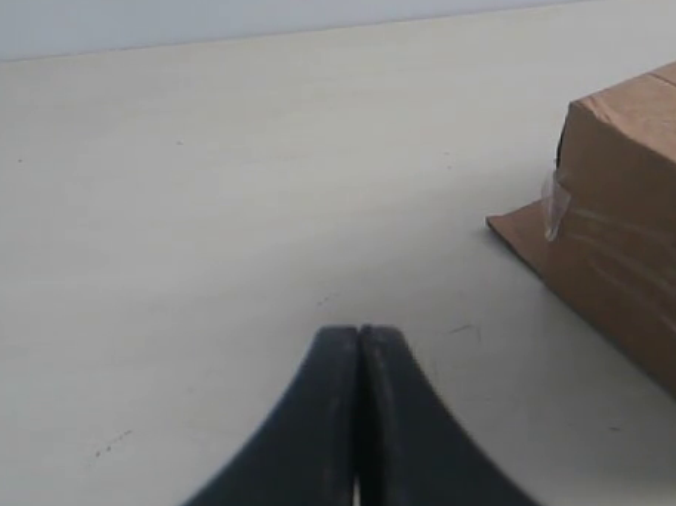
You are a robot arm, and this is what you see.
pixel <287, 465> z-depth	0.079 m.
distant one of pixel <9, 261>, pixel <281, 54>	Pixel <281, 54>.
pixel <249, 43> depth from viewpoint	0.625 m.
